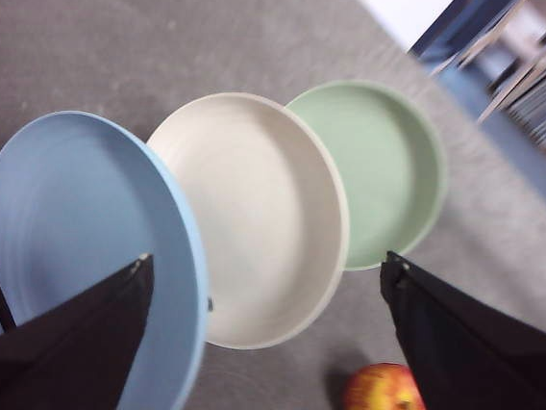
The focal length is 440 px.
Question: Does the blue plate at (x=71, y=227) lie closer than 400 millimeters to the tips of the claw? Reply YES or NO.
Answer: YES

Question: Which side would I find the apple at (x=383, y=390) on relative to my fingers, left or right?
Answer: Pretty sure it's right.

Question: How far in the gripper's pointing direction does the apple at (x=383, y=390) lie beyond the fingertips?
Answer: 0.166 meters along the approach axis.

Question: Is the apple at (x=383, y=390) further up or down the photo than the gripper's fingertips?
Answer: In the photo, the apple at (x=383, y=390) appears further down.

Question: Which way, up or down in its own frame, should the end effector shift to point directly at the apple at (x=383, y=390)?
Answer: It's down in the gripper's frame.

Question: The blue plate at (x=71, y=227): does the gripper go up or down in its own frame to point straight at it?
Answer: It's down.

